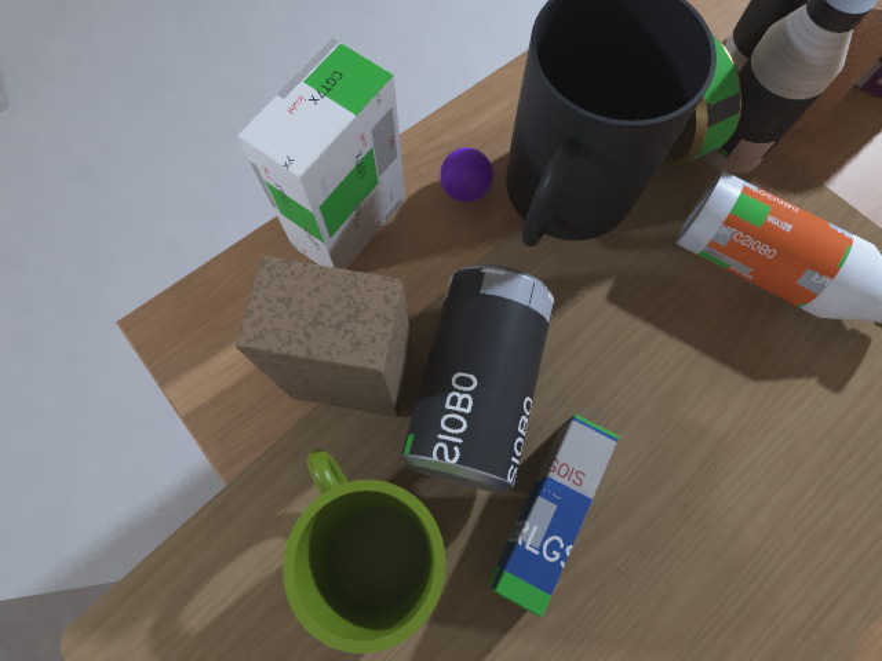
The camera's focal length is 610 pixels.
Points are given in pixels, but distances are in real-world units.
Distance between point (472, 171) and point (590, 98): 4.0 inches
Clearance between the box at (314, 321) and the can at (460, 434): 0.4 inches
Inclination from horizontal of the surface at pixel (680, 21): 90°
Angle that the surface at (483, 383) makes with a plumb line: 87°
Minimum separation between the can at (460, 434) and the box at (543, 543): 0.5 inches
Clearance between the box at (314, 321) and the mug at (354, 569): 1.3 inches
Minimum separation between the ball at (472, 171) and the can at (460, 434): 2.6 inches
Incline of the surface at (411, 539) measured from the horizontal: 0°
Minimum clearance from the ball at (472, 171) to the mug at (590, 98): 0.4 inches
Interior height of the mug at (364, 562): 3.5 inches
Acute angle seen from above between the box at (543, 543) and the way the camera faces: 26°
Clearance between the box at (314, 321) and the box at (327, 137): 1.6 inches
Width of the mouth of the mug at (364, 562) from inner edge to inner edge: 2.5 inches
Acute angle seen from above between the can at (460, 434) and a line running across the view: 75°
